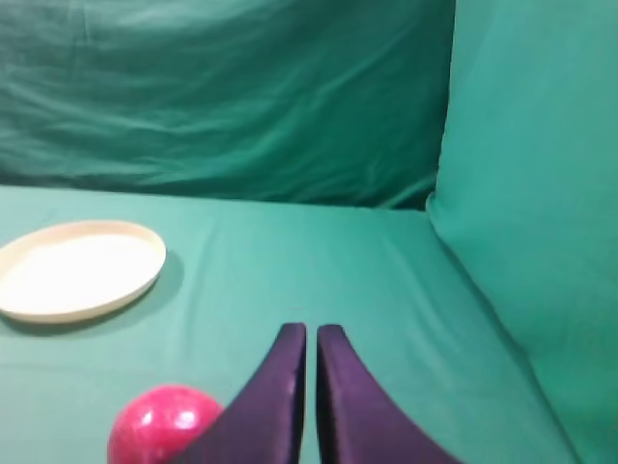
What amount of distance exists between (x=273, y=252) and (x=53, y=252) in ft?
0.73

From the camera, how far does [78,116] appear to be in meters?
0.74

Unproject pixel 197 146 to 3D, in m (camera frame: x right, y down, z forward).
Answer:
(-0.133, -0.135, 0.772)

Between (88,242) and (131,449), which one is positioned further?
(88,242)

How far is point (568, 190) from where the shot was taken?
17.64 inches

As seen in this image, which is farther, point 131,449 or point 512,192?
point 512,192

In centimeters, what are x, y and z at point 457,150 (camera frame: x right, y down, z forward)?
(17.9, -11.2, 66.6)

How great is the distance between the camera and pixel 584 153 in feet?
1.41

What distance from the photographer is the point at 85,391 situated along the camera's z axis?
43.7 cm

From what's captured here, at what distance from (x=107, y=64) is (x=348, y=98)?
0.30 meters

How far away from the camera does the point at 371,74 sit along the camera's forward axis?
2.466ft

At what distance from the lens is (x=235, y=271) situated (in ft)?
1.95

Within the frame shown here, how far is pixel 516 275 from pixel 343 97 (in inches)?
13.80

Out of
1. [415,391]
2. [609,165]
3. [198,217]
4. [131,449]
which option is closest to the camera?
[131,449]

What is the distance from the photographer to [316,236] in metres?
0.68

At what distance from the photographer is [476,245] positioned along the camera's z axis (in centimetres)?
60.6

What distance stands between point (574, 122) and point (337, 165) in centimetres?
39.7

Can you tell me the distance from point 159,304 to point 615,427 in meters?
0.37

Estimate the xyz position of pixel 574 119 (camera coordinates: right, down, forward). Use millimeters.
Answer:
(205, -97, 441)

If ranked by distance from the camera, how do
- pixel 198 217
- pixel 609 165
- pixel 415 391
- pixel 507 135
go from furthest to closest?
pixel 198 217, pixel 507 135, pixel 415 391, pixel 609 165

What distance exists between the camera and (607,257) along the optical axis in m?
0.40

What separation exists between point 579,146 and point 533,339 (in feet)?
0.53
